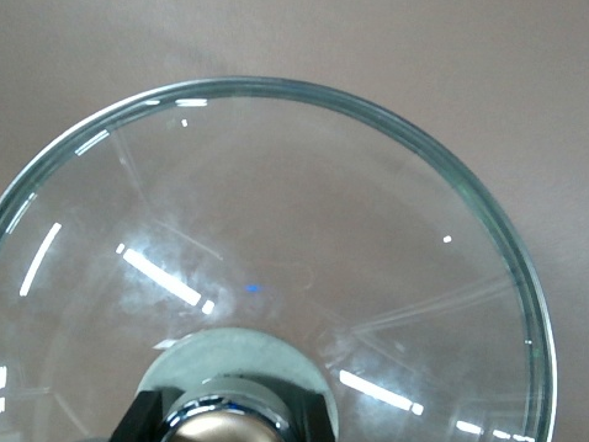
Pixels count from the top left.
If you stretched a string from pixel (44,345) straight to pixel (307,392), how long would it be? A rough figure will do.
About 13 cm.
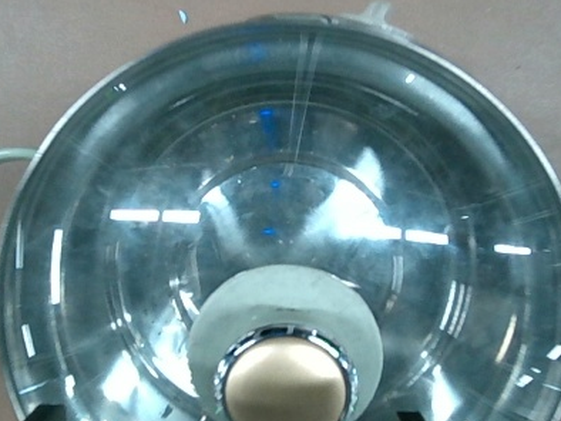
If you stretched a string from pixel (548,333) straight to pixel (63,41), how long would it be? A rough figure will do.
About 31 cm.
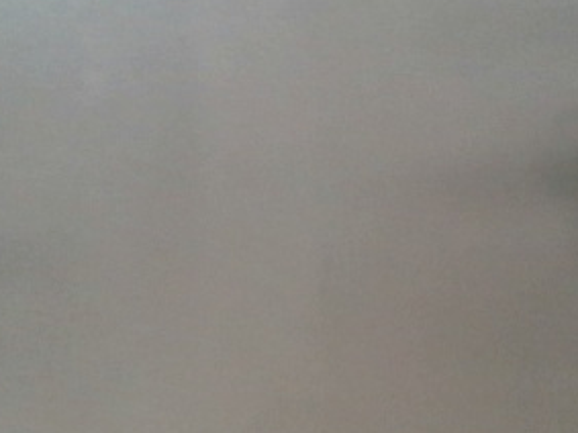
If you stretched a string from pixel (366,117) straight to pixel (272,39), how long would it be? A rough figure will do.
About 8 cm.
